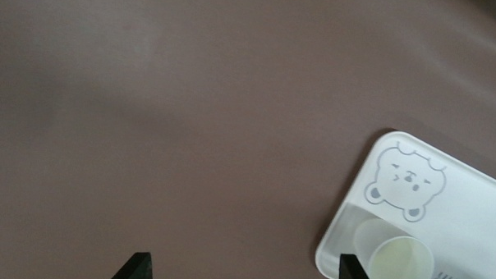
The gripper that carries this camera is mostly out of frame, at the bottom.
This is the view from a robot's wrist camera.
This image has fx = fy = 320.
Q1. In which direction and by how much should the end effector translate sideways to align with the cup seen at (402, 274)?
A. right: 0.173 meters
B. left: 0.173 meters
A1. A. right: 0.173 meters

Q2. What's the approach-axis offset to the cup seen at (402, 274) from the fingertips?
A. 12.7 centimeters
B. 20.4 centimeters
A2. B. 20.4 centimeters

